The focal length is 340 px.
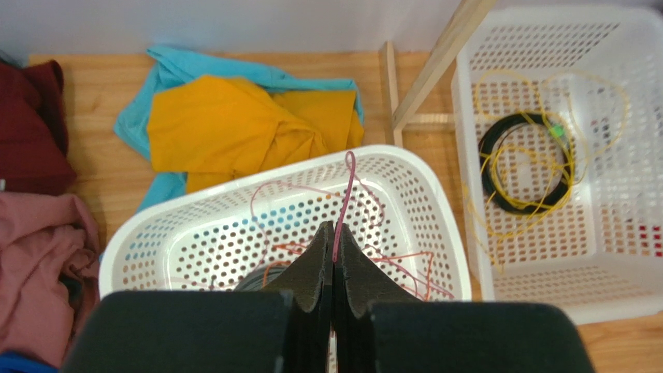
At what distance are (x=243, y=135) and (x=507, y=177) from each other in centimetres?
35.9

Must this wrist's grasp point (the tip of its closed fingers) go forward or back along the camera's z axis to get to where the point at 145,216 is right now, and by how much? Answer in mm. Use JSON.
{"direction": "forward", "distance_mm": 170}

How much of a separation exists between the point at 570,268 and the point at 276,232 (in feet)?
1.30

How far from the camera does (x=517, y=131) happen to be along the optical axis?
18.48 inches

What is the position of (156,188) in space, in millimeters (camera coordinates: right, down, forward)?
(-236, -2, 439)

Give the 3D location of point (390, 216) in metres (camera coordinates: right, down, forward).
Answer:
(0.070, 0.034, 0.438)

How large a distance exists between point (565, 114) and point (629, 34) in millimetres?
113

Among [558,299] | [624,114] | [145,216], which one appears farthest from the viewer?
[624,114]

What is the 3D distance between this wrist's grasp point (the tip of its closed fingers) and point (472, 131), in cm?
26.8

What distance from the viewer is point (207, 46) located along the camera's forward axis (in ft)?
1.59

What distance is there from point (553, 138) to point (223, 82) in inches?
17.94

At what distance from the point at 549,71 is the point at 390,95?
0.742 feet

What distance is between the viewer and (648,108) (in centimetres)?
40.8

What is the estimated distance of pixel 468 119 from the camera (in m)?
0.36

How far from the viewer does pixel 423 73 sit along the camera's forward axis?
1.156 feet

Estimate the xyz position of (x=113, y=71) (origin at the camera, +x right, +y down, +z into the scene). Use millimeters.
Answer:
(-321, -171, 479)

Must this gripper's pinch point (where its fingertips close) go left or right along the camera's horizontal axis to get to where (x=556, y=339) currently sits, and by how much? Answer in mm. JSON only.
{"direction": "right", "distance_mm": 21}

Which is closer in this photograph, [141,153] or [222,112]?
[222,112]

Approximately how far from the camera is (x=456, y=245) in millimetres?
363

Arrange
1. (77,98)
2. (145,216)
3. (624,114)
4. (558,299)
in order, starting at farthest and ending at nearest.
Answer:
1. (77,98)
2. (624,114)
3. (558,299)
4. (145,216)

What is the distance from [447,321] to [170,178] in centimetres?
46.7

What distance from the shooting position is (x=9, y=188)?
38.8 cm

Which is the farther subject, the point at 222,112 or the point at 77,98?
the point at 77,98

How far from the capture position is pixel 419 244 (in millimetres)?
425

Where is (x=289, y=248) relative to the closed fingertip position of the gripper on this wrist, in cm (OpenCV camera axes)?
(-5.7, 5.4, 26.8)

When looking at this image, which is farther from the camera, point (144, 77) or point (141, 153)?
point (144, 77)

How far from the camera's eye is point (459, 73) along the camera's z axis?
36.3cm
